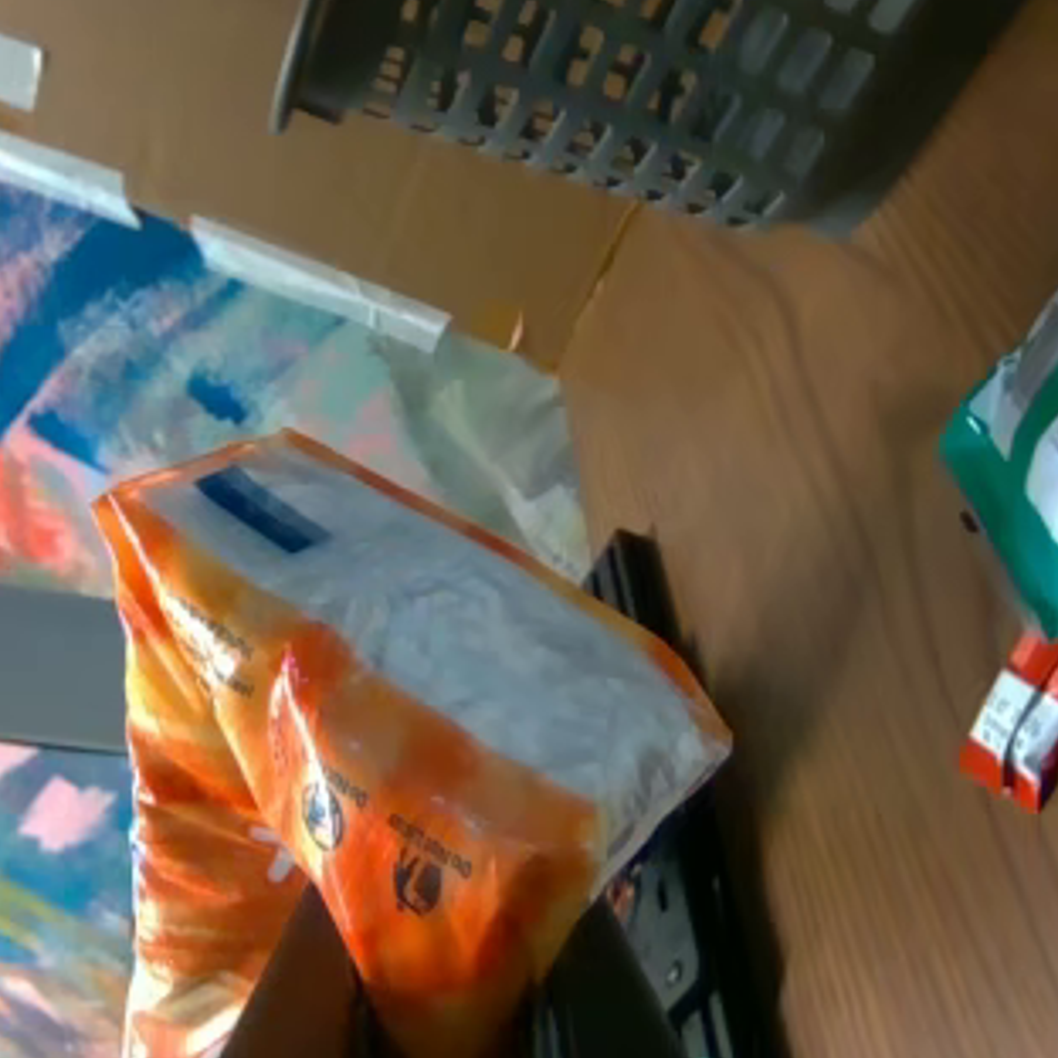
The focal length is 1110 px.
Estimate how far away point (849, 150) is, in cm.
50.0
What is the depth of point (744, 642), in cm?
50.6
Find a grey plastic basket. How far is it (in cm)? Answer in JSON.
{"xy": [727, 79], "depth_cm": 47.7}
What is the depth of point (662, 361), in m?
0.731
